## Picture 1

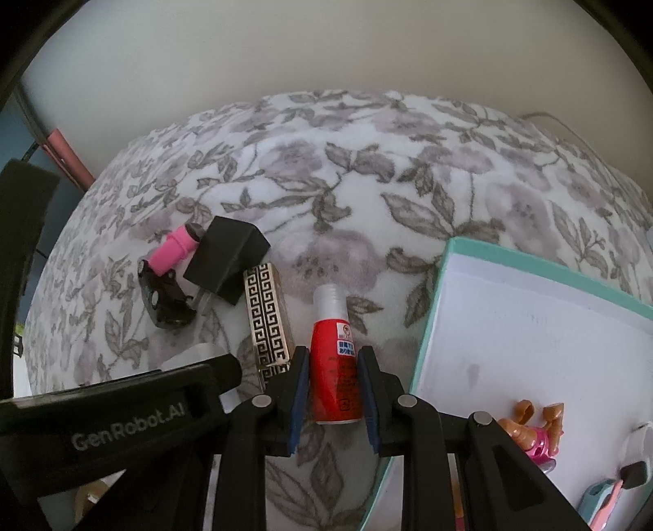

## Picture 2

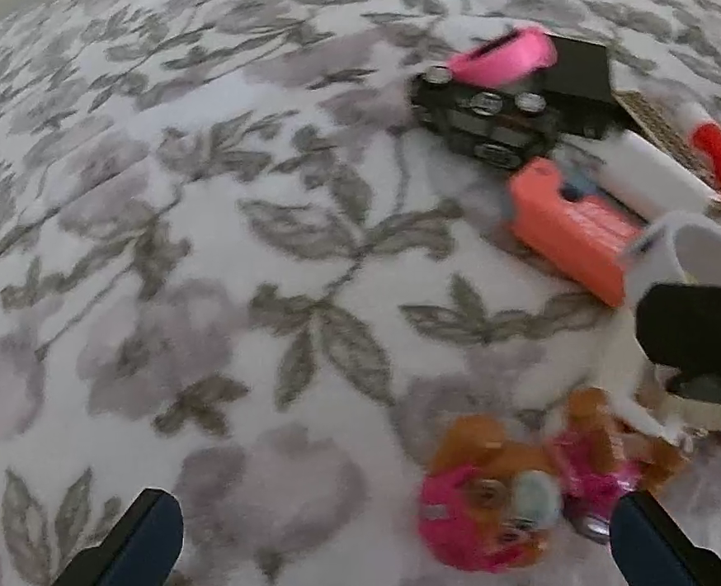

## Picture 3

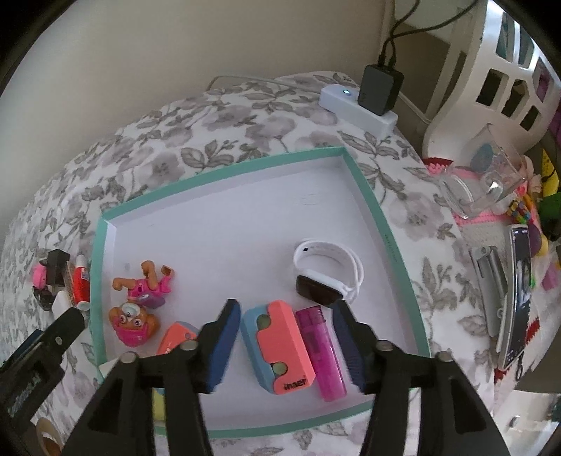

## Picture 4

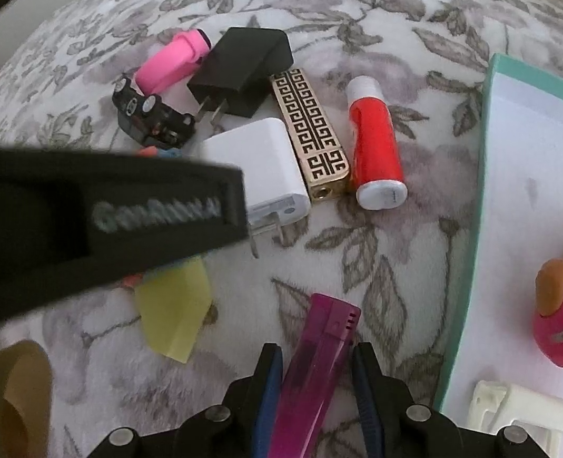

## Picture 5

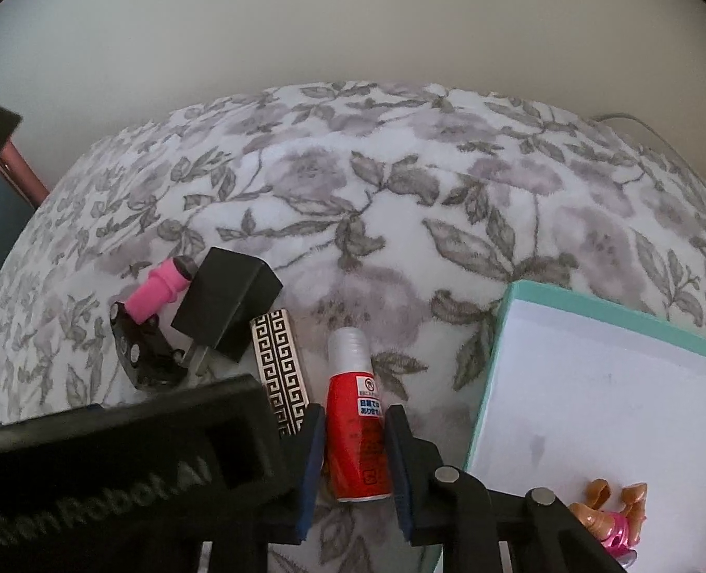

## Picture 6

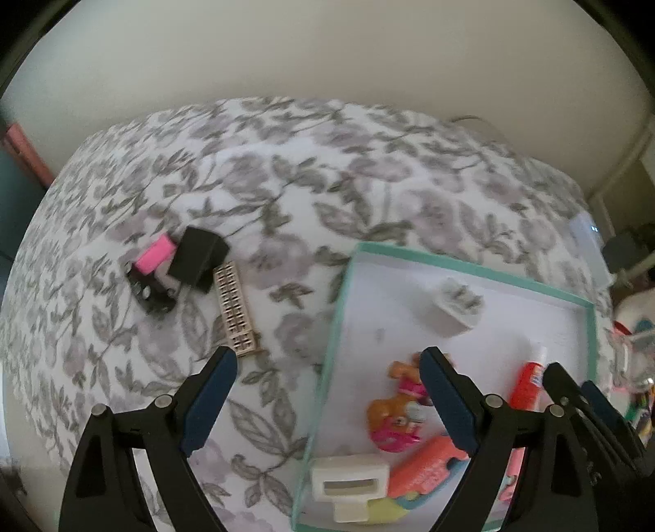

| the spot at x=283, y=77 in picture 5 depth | 37 cm |
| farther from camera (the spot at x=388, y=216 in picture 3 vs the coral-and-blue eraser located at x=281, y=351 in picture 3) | the spot at x=388, y=216 in picture 3 |
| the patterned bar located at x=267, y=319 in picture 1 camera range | 14 cm |
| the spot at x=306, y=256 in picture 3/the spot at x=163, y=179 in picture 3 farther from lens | the spot at x=163, y=179 in picture 3 |
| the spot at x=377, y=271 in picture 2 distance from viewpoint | 20 cm |
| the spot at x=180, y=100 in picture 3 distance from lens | 32 cm |
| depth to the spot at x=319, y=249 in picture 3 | 18 cm |
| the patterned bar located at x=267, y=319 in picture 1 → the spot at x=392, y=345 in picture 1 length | 7 cm |
